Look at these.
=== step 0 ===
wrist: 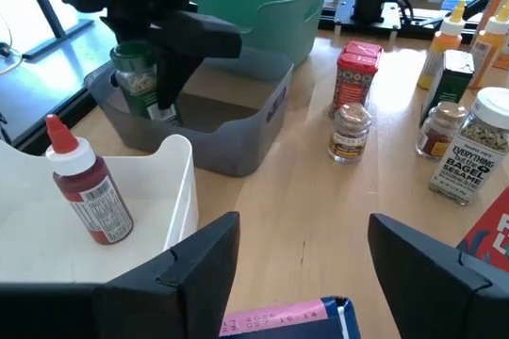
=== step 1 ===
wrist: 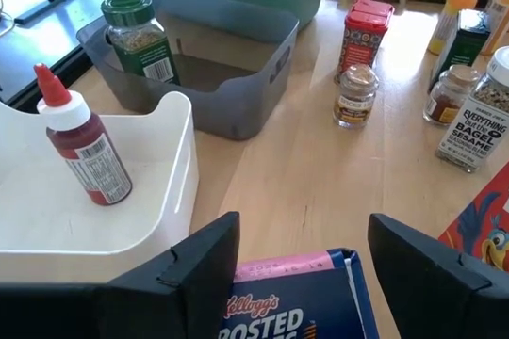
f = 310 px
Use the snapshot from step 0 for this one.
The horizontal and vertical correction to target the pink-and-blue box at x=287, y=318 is 6 mm to the left and 32 mm down.
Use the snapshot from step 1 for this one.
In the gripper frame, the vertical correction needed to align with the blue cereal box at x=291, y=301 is 17 mm down.
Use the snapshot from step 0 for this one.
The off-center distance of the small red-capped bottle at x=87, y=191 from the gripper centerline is 148 mm to the left.
